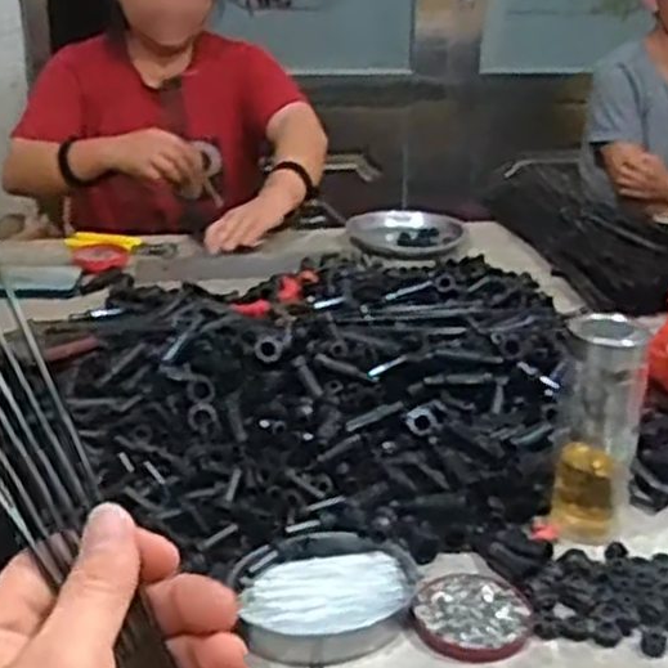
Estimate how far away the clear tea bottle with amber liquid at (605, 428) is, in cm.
80.0
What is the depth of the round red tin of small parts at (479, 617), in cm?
70.1
